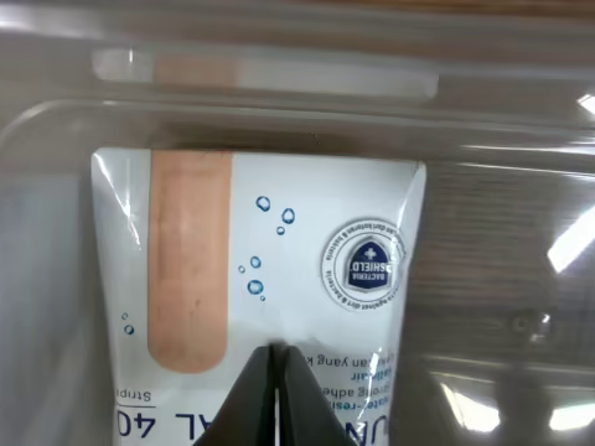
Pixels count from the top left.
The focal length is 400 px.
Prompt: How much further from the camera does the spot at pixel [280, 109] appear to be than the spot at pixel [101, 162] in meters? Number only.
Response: 0.043

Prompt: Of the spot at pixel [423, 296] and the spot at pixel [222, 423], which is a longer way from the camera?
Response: spot at pixel [423, 296]

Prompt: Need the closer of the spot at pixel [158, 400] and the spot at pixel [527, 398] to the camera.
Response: spot at pixel [158, 400]

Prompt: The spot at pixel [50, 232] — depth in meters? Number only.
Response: 0.137

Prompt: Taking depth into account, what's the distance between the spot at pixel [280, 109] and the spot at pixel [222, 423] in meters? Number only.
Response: 0.103

